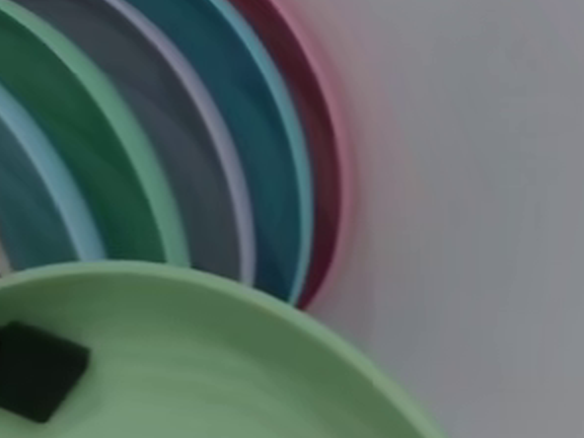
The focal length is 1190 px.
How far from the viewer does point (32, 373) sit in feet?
0.96

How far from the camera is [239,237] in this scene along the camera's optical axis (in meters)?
0.41

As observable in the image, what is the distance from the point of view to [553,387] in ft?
1.53

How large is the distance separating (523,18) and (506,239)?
87 mm

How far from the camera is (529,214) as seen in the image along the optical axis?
17.21 inches

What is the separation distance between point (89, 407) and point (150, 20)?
0.553ft

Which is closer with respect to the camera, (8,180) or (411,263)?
(8,180)

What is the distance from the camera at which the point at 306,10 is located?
0.45 meters

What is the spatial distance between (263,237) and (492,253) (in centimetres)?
8.8

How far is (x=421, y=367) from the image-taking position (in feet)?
1.64

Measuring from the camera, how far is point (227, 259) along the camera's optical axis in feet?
1.36

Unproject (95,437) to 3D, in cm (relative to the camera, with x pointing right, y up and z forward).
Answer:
(-5.1, -5.7, 31.3)

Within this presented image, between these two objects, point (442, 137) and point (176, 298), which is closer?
point (176, 298)

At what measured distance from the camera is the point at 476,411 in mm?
494

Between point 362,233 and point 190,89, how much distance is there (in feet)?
0.39

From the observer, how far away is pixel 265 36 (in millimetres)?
439

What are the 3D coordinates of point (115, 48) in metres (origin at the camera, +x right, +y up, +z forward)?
(-0.062, 0.060, 0.413)

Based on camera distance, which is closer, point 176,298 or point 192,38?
point 176,298

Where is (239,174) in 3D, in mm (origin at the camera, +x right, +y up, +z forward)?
(-18, 15, 414)

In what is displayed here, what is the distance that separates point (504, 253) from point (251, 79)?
11.6 cm
